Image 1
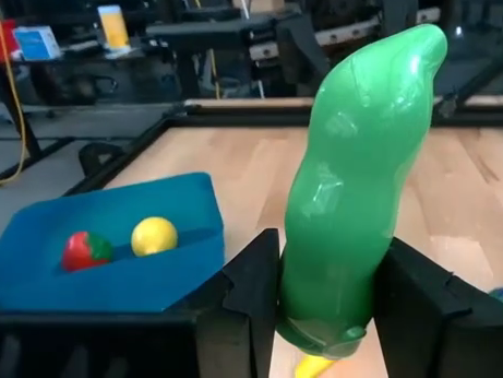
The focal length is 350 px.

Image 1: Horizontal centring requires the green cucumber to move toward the left.
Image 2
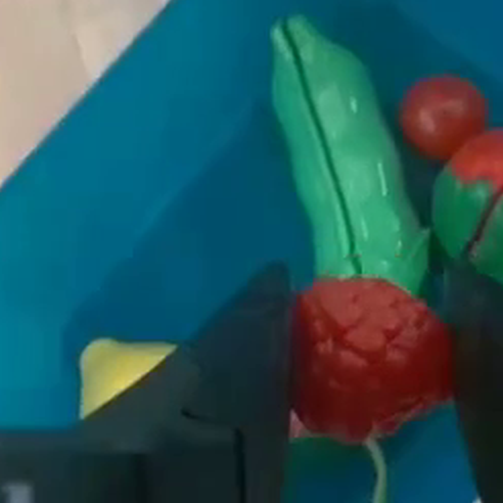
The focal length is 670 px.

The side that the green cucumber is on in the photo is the right.
